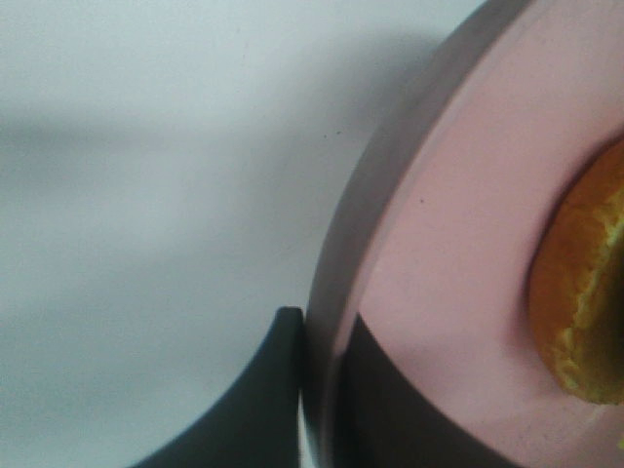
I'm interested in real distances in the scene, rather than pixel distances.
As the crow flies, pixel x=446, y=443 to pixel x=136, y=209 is 15.4 cm.
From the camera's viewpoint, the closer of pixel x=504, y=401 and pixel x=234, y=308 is pixel x=504, y=401.
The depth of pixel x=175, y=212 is 19.6 cm.
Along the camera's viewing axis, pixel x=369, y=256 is 8.0 cm out.
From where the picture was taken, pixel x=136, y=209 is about 18.9 cm away.
